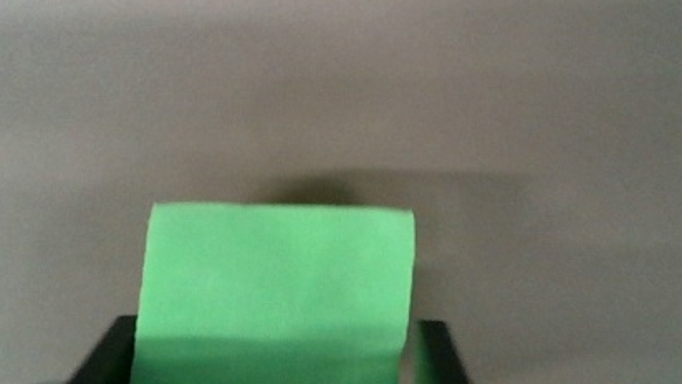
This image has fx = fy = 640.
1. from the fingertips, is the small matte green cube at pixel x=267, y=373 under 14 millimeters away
no
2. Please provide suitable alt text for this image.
A green, block-like object appears between dark gripper fingers against a plain greyish background.
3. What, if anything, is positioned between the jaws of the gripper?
A green, block-like object
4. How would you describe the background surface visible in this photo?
The background is a plain, greyish-brown surface with soft shadows.
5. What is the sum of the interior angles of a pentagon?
540 degrees
